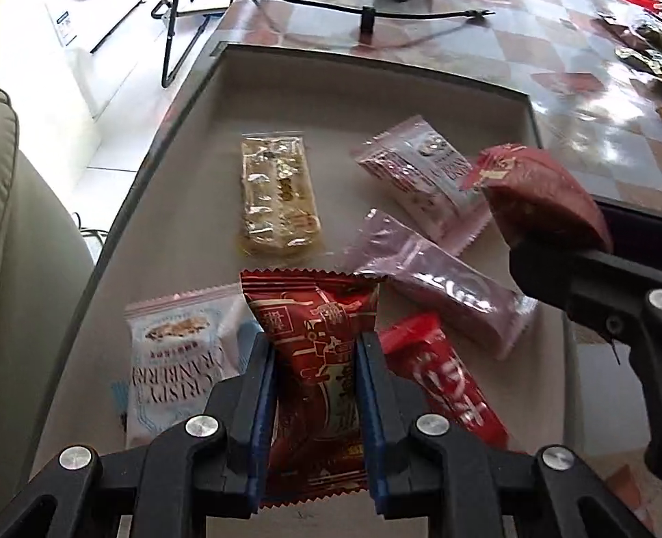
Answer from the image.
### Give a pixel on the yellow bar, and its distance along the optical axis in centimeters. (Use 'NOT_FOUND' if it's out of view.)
(277,195), 20.7 cm

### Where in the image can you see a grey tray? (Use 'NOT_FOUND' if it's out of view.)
(366,65)

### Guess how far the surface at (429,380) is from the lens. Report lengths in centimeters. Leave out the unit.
15.7

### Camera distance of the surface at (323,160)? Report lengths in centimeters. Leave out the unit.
23.8

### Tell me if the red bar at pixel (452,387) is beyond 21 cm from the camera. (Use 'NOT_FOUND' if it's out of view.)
no

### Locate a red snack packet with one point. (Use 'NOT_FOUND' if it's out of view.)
(315,356)

